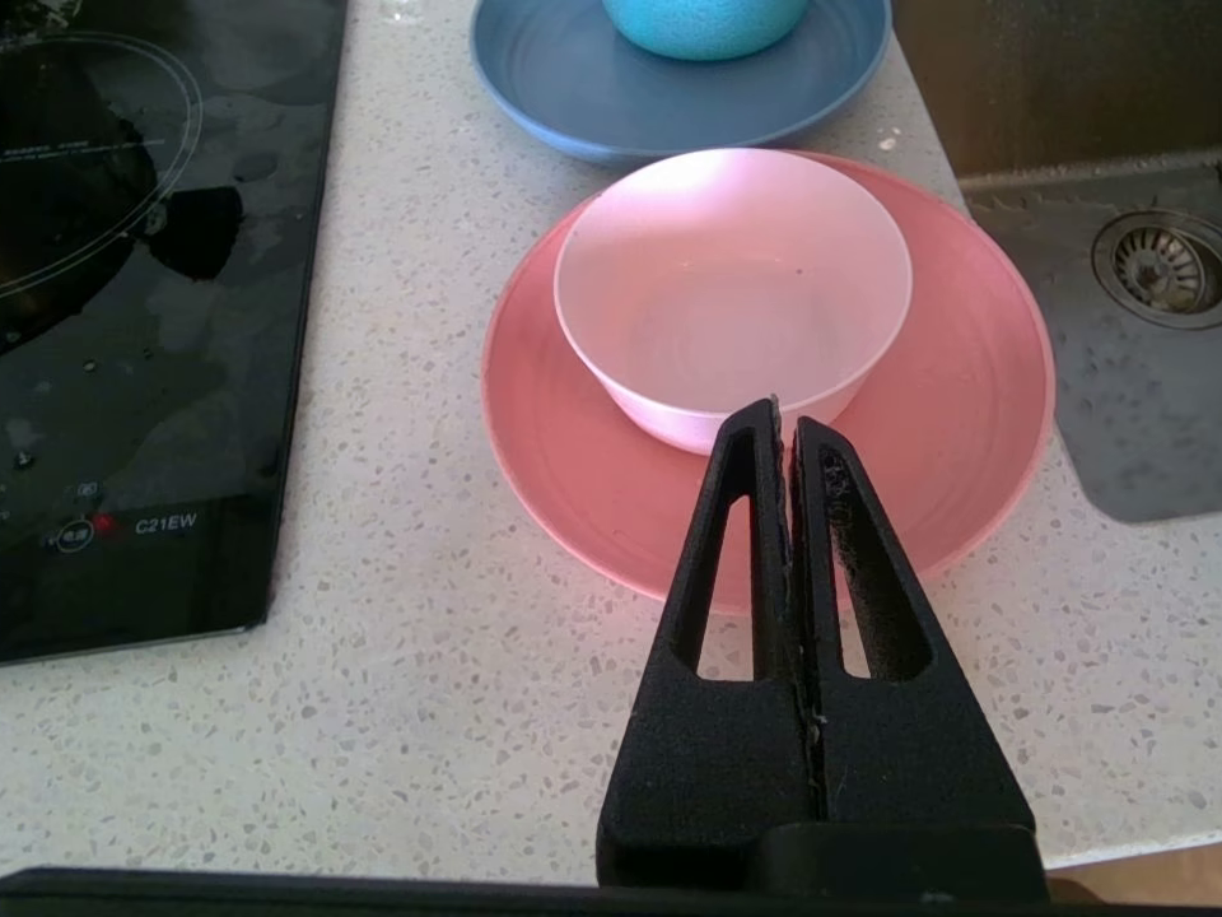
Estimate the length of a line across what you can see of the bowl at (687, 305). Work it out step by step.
Physical size ~ 11.4 cm
Endpoints: (566, 335), (908, 253)
Apparent size = sqrt((908 - 566)**2 + (335 - 253)**2) = 352 px
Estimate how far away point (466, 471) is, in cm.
28.4
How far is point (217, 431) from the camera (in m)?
0.288
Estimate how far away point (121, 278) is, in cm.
32.4
